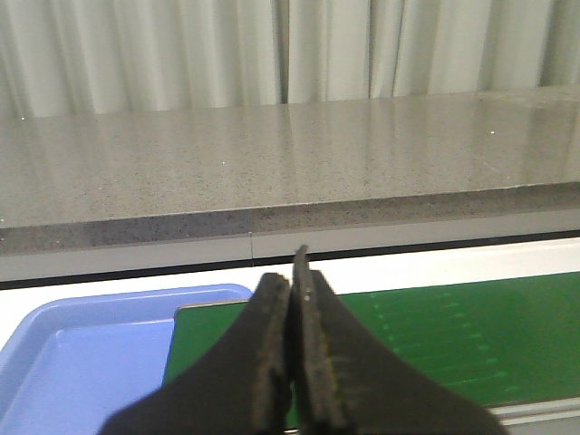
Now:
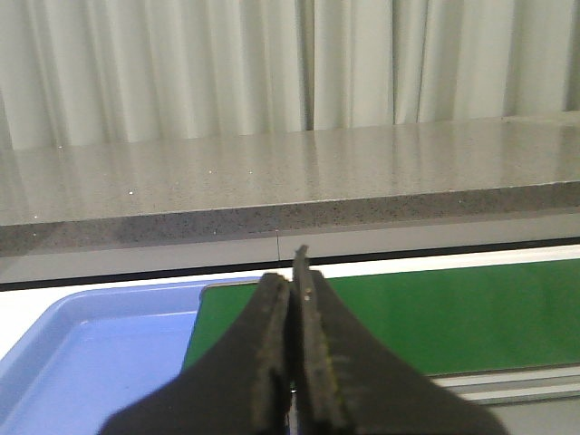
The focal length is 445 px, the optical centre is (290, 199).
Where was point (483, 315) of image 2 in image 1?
[442, 344]
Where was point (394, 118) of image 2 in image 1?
[370, 90]
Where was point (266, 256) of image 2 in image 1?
[239, 254]
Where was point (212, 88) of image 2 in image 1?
[182, 60]
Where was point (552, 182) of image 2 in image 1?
[517, 185]
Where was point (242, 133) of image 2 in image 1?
[214, 105]
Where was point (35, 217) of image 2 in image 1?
[2, 220]
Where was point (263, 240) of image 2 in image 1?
[236, 241]
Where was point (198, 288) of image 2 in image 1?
[172, 297]
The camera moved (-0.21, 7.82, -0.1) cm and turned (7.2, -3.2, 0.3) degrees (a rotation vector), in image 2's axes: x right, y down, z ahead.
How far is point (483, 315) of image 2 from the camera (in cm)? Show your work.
Same point in image 1: (442, 344)
Lens distortion: small
Corrected for the turn = (442, 344) rotated by (-7.2, 3.2, -0.3) degrees = (480, 412)
Parallax in y = 412 - 315 = 97 px
Pixels from centre = 412 - 199 = 213 px
Depth = (focal length * move down - pixels from centre * move ahead) / parallax = (445 * 7.82 - 213 * (-0.1)) / 97 = (3479.9 - (-21.3)) / 97 = 3501.2 / 97 = 36.1 cm
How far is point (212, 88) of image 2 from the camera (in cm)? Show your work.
Same point in image 1: (182, 60)
Lens distortion: small
Corrected for the turn = (182, 60) rotated by (-7.2, 3.2, -0.3) degrees = (210, 121)
Parallax in y = 121 - 88 = 33 px
Pixels from centre = 121 - 199 = -78 px
Depth = (focal length * move down - pixels from centre * move ahead) / parallax = (445 * 7.82 - (-78) * (-0.1)) / 33 = (3479.9 - 7.8) / 33 = 3472.1 / 33 = 105.2 cm
